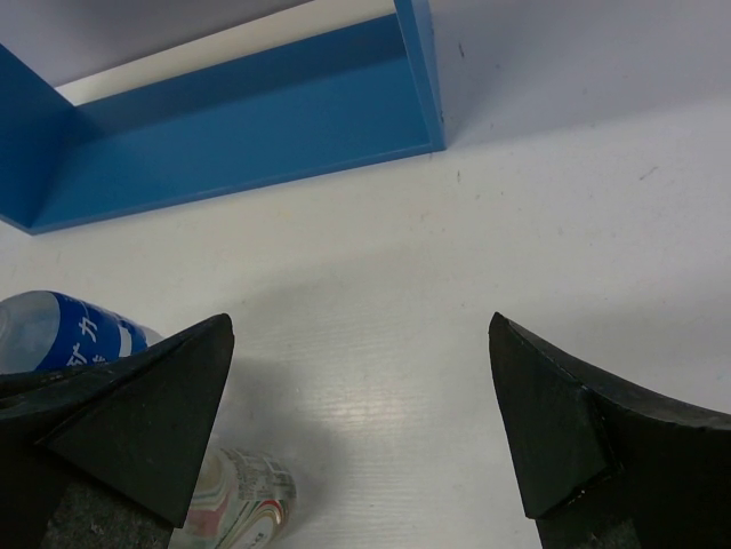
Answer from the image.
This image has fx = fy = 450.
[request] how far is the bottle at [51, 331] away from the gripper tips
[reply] 0.195m
